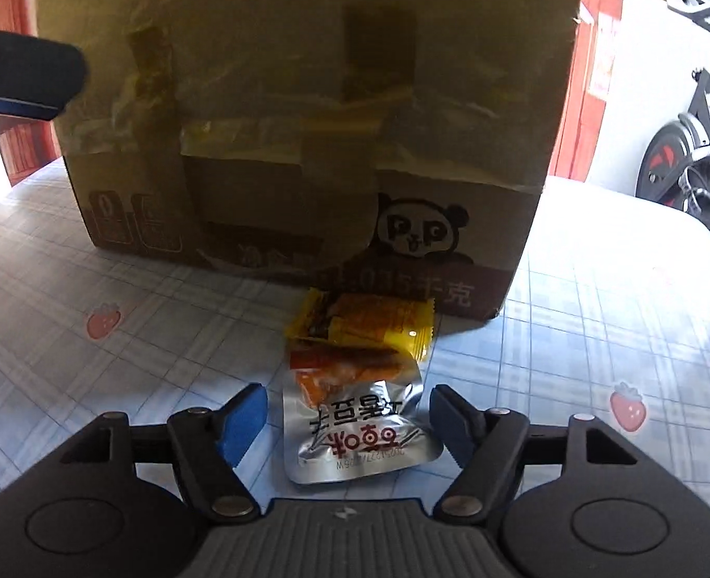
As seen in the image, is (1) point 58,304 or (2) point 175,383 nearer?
(2) point 175,383

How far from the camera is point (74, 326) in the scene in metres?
0.193

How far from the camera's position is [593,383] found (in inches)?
6.60

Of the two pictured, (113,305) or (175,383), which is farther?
(113,305)

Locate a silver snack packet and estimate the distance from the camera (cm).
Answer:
(358, 429), 14.3 cm

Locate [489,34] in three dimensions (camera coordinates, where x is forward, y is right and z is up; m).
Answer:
(0.113, 0.049, 0.093)

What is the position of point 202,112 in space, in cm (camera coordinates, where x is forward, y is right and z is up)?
(15.9, -7.1, 8.3)

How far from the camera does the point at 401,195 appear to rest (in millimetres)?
165

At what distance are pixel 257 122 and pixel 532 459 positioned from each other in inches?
6.37

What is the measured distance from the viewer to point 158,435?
0.265ft

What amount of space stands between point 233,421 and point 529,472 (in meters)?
0.106

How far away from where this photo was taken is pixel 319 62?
0.135 meters

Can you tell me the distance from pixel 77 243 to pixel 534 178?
12.86 inches

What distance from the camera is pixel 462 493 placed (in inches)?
2.36

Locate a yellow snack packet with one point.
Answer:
(376, 324)

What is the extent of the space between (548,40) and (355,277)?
0.145 metres

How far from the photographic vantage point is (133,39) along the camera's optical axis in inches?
5.50

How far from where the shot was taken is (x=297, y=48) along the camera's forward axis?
13.3cm

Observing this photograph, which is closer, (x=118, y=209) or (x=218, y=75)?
(x=218, y=75)
